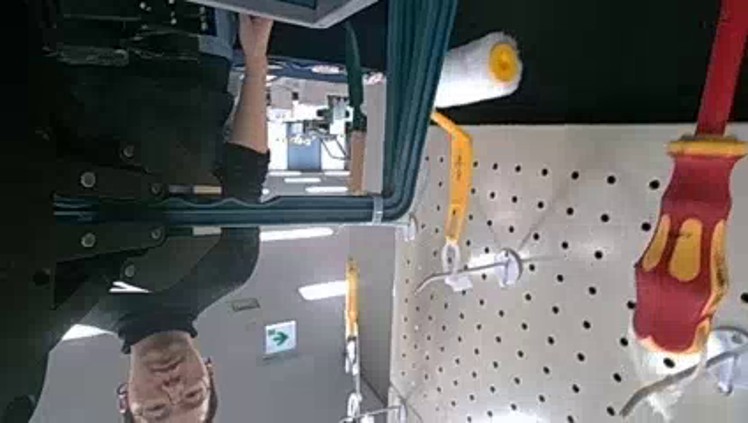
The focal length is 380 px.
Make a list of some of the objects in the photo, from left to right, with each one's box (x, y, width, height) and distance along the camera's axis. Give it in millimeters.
- green exit sign: [265, 321, 31, 35], 3501 mm
- white pegboard: [392, 125, 356, 298], 303 mm
- metal pegboard hook: [415, 249, 109, 45], 369 mm
- white paint roller: [434, 33, 88, 75], 270 mm
- red and yellow screwdriver: [633, 0, 115, 354], 164 mm

